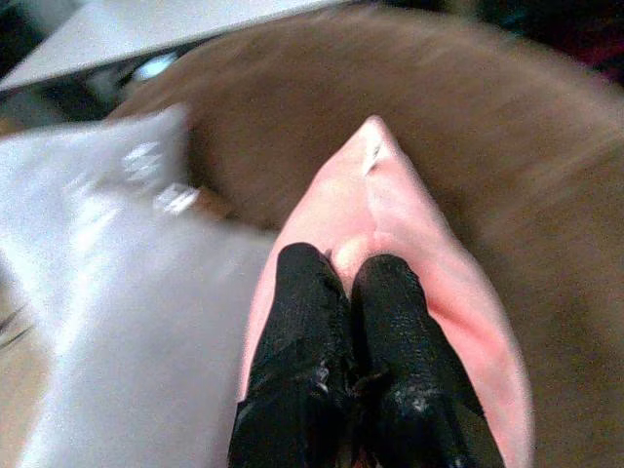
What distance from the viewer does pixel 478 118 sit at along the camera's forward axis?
11.96 inches

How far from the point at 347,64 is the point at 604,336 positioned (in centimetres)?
30.3

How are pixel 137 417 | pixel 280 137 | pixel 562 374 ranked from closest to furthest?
pixel 562 374
pixel 137 417
pixel 280 137

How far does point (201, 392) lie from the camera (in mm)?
342

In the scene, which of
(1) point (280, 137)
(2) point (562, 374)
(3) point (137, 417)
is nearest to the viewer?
(2) point (562, 374)

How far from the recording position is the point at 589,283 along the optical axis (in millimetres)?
236

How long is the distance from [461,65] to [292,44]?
19.2 cm

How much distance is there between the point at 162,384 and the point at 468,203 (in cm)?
27.5

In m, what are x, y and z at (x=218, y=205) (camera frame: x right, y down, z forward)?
(-0.116, -0.029, 0.481)

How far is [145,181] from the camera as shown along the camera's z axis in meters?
0.45

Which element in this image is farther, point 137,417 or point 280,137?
point 280,137

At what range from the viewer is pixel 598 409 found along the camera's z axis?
21.8 cm

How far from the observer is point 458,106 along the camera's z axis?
314 mm

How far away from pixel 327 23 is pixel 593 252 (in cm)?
34.3

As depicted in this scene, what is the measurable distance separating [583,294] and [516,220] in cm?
6.2

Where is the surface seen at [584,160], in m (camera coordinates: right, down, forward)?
(0.181, -0.046, 0.264)

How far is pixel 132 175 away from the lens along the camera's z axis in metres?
0.44

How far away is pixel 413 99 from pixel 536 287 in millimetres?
178

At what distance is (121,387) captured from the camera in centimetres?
29.6

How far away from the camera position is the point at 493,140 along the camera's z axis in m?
0.29

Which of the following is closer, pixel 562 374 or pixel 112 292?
pixel 562 374

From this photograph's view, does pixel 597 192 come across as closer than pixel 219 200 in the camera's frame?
Yes

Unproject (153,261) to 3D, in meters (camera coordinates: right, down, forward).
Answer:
(-0.147, 0.030, 0.361)
